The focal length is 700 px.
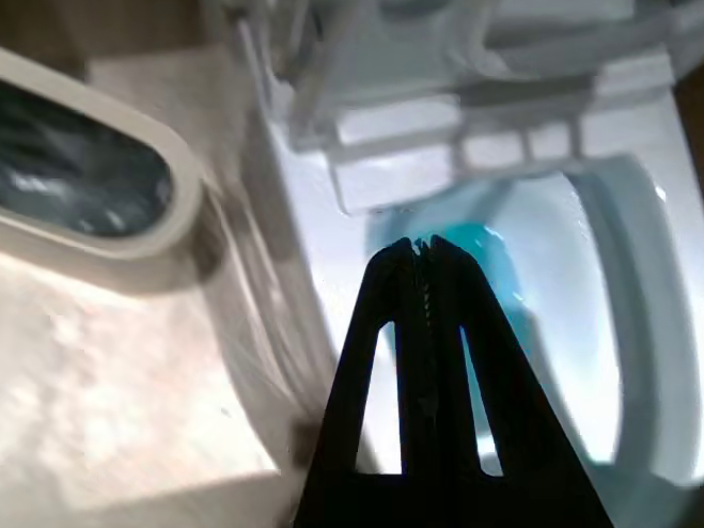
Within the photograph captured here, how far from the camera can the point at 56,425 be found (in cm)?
84.1

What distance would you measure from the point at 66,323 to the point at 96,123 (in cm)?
31.8

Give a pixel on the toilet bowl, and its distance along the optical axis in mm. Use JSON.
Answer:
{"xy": [668, 332], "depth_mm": 652}

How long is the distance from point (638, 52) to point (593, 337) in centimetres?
29.5

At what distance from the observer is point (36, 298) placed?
0.864 meters

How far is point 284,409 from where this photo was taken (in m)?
0.913

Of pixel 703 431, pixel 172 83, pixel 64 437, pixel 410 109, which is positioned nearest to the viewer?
pixel 410 109

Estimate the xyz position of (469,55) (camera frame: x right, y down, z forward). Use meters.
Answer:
(0.075, -0.134, 0.455)

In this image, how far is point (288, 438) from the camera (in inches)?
35.71

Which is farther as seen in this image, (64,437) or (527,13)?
(64,437)

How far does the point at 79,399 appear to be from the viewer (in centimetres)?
85.3

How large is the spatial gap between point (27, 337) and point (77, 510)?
220 mm

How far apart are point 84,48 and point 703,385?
80.4cm

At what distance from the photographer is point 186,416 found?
0.881 meters

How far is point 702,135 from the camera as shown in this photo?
0.923 meters

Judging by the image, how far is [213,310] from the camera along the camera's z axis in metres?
0.919

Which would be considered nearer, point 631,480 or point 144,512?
point 631,480

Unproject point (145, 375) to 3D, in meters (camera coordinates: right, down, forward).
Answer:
(-0.262, 0.142, 0.878)
